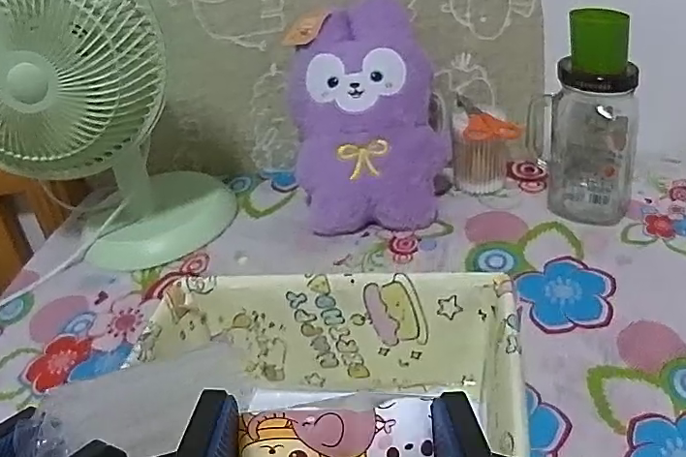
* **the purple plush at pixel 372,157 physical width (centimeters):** 12
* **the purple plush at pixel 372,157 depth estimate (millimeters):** 516
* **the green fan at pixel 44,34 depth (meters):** 0.39
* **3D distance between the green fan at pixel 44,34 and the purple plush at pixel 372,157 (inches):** 12
